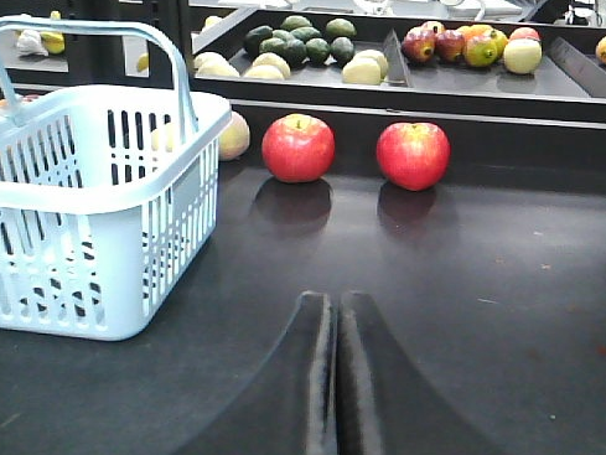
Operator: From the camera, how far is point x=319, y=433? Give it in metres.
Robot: Maybe 0.075 metres.
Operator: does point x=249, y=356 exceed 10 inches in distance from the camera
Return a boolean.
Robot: true
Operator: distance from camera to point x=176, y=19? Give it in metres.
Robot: About 0.935 metres from the camera.
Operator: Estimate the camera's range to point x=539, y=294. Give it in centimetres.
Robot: Roughly 60.9 centimetres.
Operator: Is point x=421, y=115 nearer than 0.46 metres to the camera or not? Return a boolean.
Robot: false
